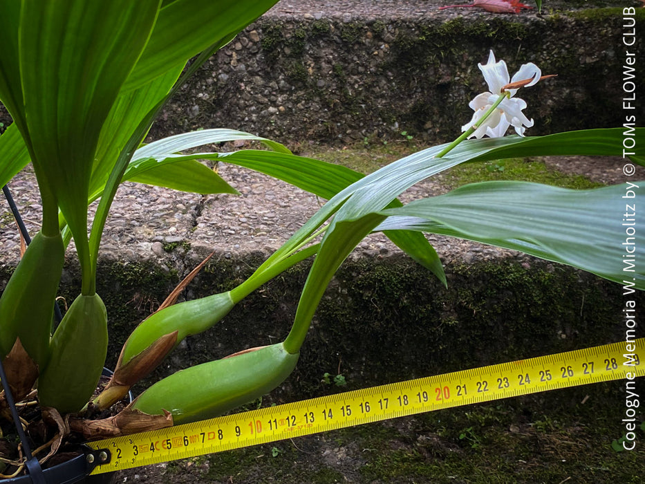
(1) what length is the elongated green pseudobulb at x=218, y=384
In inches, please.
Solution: close to 3.3 in
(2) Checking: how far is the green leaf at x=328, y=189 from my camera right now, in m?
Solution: The depth is 0.388 m.
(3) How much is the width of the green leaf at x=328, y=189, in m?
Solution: Close to 0.037 m.
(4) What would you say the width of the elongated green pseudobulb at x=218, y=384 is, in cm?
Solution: Best guess: 2.5 cm.
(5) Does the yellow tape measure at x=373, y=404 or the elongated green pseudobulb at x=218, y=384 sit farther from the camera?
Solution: The yellow tape measure.
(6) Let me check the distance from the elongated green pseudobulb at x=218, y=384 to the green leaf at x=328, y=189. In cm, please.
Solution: Best guess: 12.8 cm.
